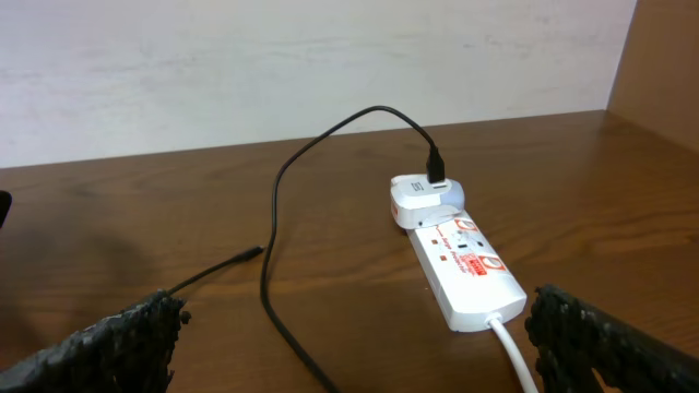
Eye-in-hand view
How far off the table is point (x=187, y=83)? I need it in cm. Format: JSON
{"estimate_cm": 10.9}
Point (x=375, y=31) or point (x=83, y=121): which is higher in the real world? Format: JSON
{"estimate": "point (x=375, y=31)"}
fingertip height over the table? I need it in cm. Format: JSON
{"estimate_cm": 16.1}
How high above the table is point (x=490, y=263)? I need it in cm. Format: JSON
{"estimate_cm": 2.8}
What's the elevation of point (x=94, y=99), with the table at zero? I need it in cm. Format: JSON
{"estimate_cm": 9.8}
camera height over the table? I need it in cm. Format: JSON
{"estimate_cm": 24.2}
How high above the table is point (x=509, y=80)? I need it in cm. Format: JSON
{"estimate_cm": 6.5}
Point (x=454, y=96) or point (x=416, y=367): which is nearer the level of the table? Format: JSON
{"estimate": "point (x=416, y=367)"}
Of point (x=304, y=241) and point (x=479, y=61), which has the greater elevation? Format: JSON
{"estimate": "point (x=479, y=61)"}
